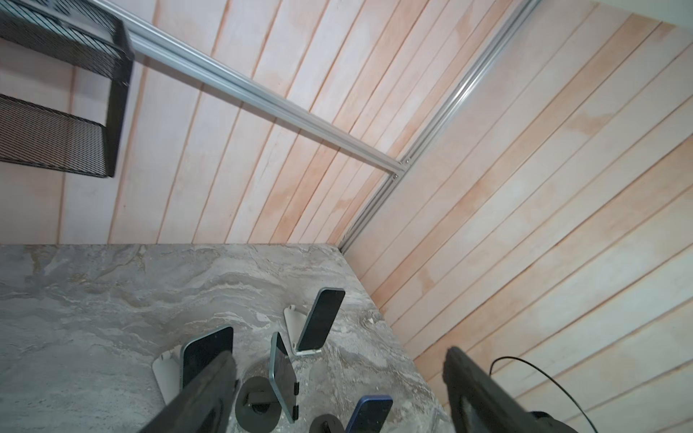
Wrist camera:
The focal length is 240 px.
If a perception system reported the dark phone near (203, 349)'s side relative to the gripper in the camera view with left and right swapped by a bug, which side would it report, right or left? right
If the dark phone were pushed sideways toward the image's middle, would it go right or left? right
